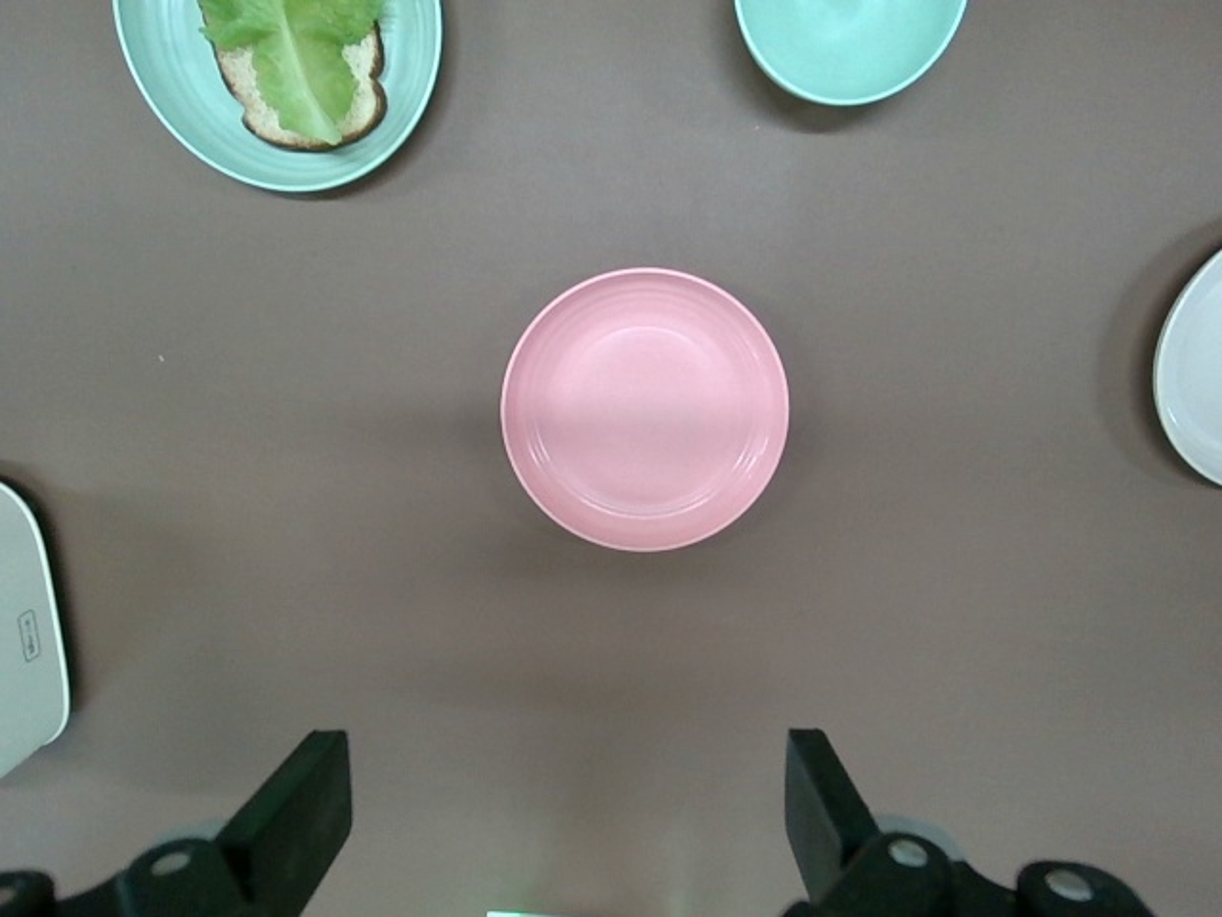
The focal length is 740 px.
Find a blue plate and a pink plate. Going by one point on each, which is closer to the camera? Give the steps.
Blue plate: pixel (837, 52), depth: about 45.2 cm
Pink plate: pixel (646, 396), depth: about 52.7 cm
Compare the depths: 45.2 < 52.7
Closer: blue plate
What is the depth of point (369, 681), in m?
0.60
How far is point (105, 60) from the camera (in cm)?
47.5
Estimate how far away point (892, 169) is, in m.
0.49
